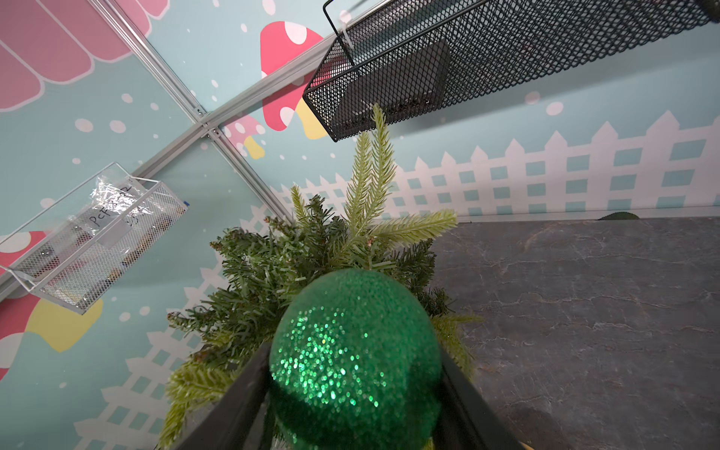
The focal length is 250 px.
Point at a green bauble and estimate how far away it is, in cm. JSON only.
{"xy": [356, 366], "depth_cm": 7.0}
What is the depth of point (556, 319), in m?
0.384
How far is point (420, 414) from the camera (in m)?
0.072
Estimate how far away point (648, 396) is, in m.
0.296
